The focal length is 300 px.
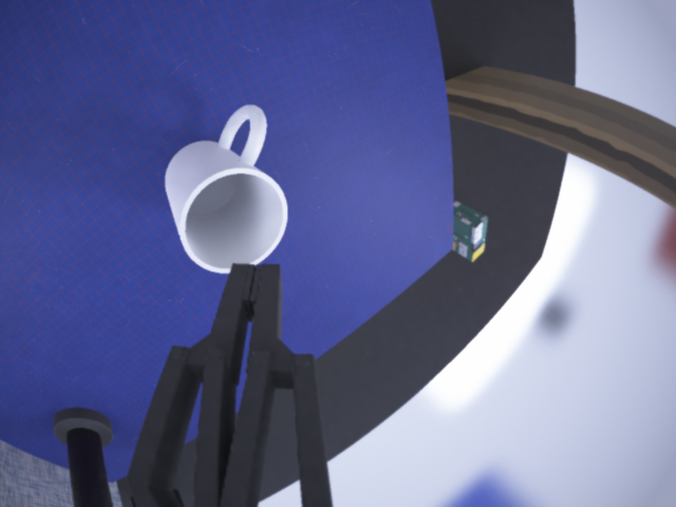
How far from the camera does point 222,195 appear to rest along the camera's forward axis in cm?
24.9

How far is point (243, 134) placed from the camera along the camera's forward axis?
0.24m

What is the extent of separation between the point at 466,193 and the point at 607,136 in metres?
1.33

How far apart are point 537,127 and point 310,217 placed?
4.029 ft

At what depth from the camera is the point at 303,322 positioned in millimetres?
405

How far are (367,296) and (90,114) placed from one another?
1.372 feet

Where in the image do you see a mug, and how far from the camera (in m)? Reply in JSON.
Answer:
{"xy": [229, 202], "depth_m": 0.253}

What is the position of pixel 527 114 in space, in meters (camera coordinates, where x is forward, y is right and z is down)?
(1.020, 0.817, -0.584)

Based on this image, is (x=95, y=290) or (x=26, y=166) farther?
(x=95, y=290)

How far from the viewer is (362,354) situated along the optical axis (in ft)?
7.71

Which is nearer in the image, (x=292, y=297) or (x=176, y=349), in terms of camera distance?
(x=176, y=349)

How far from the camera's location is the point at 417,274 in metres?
0.52

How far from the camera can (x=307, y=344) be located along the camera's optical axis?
1.433ft

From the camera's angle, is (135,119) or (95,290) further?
(95,290)

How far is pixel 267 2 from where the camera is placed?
18.4 centimetres

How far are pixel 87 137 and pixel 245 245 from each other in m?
0.15

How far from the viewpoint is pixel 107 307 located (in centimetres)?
22.8

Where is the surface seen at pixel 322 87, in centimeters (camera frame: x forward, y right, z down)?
(25.5, -1.2, -15.7)
